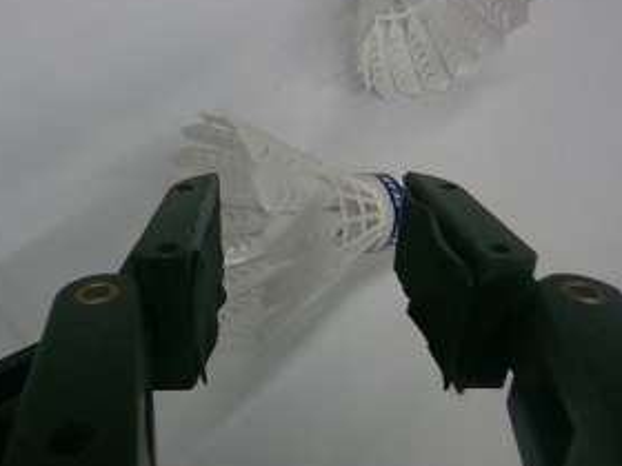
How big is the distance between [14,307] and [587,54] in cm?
25.7

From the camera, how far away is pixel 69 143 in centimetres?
15.3

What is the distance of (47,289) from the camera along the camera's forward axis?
14.2 centimetres

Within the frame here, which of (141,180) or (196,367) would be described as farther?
(141,180)

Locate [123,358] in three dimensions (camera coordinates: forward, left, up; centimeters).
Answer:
(6.2, 2.5, -1.6)

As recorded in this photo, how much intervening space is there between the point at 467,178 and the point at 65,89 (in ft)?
0.499

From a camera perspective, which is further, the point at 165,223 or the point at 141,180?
the point at 141,180

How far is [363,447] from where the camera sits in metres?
0.161

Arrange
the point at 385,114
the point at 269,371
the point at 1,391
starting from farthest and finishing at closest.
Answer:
the point at 385,114 → the point at 269,371 → the point at 1,391

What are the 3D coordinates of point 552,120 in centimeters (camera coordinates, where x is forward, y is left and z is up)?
(21.5, -10.4, 4.9)

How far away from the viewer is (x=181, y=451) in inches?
5.68

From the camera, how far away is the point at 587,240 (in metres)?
0.206

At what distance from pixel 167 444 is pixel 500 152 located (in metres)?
0.167

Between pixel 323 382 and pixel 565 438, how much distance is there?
105mm

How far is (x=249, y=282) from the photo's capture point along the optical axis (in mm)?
149

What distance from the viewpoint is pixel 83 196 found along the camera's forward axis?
0.151 metres

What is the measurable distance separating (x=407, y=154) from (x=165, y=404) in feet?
0.411

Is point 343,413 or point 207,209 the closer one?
point 207,209

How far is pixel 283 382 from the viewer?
6.20 inches

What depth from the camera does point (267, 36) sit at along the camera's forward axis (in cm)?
18.3

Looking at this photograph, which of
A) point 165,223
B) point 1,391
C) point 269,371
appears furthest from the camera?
point 269,371

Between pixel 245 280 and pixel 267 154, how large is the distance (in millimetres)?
40

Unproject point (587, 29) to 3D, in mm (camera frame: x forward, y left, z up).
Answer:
(234, -129, 95)
